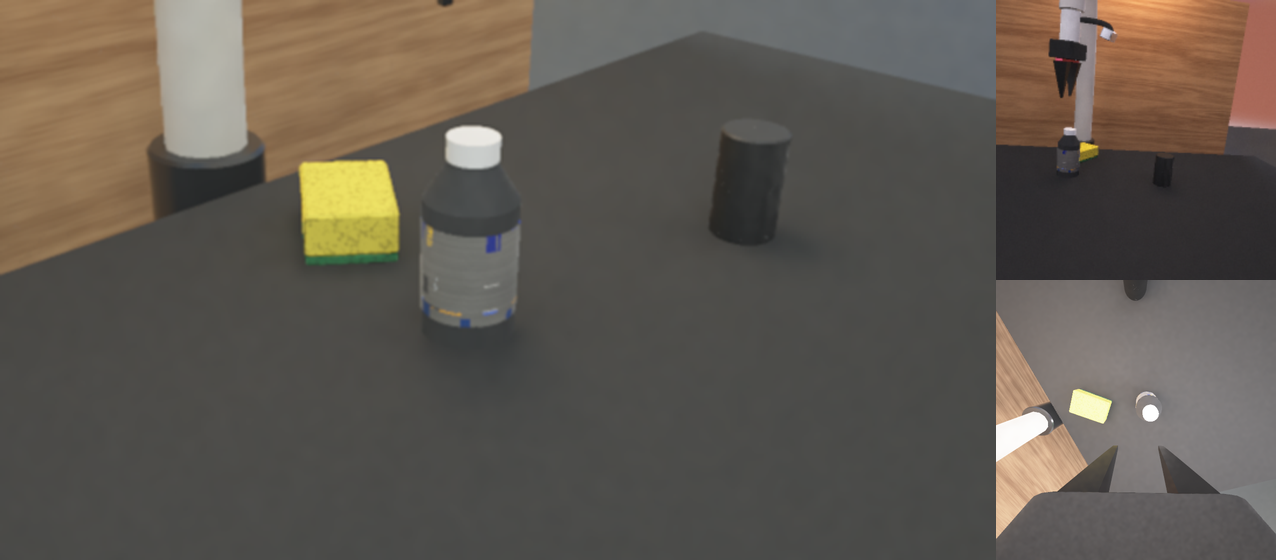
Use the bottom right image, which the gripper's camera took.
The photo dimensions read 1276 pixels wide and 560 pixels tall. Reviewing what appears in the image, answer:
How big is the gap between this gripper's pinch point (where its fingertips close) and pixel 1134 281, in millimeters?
281

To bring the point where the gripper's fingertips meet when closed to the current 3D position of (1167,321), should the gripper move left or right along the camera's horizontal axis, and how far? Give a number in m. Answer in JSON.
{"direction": "right", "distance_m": 0.070}

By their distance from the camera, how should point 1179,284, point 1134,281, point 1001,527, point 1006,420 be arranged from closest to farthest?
1. point 1134,281
2. point 1179,284
3. point 1001,527
4. point 1006,420

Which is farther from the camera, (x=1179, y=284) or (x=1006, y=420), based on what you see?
(x=1006, y=420)

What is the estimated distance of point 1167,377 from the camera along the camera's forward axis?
32.5cm

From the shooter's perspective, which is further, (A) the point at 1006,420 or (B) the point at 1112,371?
(A) the point at 1006,420

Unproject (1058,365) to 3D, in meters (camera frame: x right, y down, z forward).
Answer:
(-0.198, -0.139, 0.316)

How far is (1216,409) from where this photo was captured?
354 mm

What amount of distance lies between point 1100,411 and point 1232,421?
383 mm

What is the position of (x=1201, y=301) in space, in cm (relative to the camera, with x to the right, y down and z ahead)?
(14.3, -26.0, 27.0)

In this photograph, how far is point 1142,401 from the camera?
0.837 feet

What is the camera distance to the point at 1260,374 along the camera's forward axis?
32.1 centimetres

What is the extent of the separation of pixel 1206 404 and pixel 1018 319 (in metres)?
0.509

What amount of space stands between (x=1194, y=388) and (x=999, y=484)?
0.653m

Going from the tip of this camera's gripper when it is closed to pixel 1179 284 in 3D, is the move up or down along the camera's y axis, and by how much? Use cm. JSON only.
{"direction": "up", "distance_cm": 32.4}

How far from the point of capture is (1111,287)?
0.263 m

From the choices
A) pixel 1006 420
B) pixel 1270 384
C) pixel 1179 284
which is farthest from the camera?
pixel 1006 420

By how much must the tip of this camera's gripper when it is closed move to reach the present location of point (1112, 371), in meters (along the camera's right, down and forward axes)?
(-0.065, -0.164, 0.149)

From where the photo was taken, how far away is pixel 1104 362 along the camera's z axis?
0.313 meters

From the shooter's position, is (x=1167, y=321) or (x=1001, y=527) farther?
(x=1001, y=527)

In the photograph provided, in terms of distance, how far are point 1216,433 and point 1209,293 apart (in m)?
0.346

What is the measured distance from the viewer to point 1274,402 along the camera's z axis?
13.65 inches

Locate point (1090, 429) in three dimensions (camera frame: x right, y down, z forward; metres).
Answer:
(-0.141, 0.030, 0.378)

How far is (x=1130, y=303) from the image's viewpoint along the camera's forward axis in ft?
0.892

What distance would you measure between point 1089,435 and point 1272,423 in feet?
1.823

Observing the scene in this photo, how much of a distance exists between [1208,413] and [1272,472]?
0.346 meters

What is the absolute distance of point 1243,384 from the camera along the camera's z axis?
1.084ft
